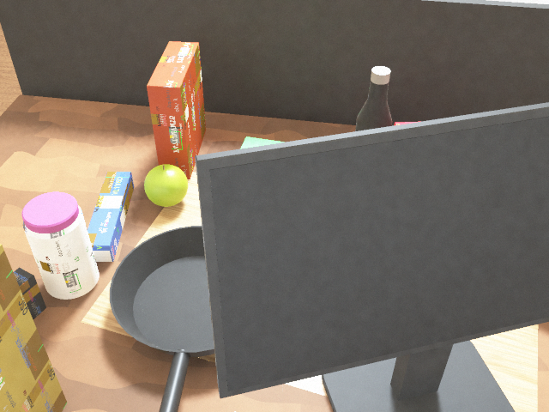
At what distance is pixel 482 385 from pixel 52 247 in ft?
1.970

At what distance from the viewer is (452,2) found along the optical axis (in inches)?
42.53

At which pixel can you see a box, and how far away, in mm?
(177, 106), 1007 mm

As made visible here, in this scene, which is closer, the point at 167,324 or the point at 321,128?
the point at 167,324

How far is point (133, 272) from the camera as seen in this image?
0.903 metres

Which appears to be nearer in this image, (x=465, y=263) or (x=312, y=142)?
(x=312, y=142)

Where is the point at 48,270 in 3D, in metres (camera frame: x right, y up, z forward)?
(-0.320, -0.092, 0.848)

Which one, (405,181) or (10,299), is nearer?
(405,181)

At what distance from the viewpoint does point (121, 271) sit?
88.4 cm

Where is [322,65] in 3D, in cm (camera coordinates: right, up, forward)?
(9.6, 28.2, 120.2)

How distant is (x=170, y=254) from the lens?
3.103 ft

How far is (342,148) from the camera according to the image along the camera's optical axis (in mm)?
453

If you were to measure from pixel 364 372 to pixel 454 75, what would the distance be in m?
0.651

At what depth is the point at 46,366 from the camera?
0.700 meters

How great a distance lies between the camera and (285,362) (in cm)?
61.9

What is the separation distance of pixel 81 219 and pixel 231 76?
538mm

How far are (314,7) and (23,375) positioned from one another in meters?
0.810

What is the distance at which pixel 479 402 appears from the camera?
76.0cm
